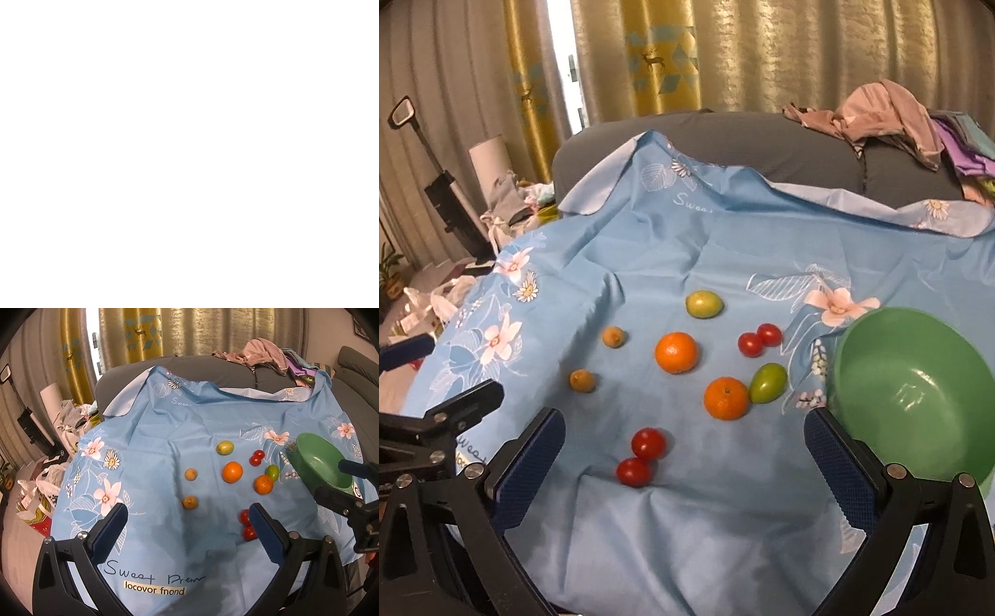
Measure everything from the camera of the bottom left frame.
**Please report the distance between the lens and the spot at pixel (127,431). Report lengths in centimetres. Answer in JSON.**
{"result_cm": 42.6}

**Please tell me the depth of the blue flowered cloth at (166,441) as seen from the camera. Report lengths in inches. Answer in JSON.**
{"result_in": 14.1}

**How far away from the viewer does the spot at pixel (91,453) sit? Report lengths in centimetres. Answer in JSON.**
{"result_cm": 37.9}

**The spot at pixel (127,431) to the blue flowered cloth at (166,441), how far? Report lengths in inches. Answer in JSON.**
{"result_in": 6.4}

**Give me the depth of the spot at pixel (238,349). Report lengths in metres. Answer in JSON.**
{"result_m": 0.829}

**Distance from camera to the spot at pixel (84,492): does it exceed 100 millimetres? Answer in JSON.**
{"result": true}

